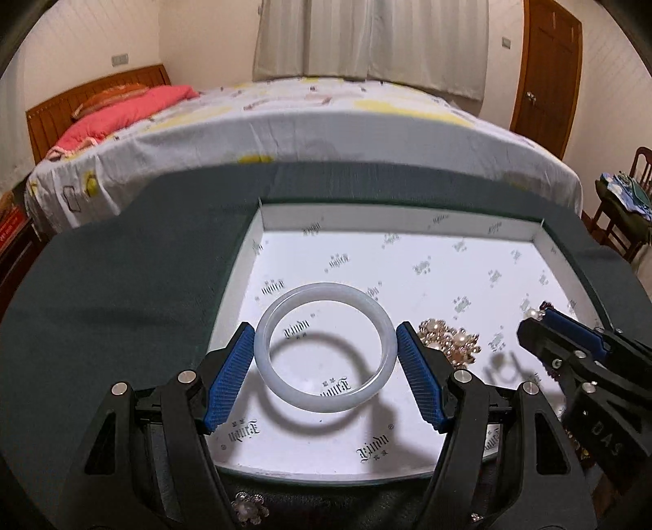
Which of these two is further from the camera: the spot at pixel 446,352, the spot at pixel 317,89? The spot at pixel 317,89
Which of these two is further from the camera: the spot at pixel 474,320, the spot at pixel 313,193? The spot at pixel 313,193
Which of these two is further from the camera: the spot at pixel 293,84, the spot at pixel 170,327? The spot at pixel 293,84
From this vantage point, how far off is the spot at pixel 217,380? About 7.3 cm
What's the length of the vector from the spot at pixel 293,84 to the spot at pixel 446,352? About 134.4 cm
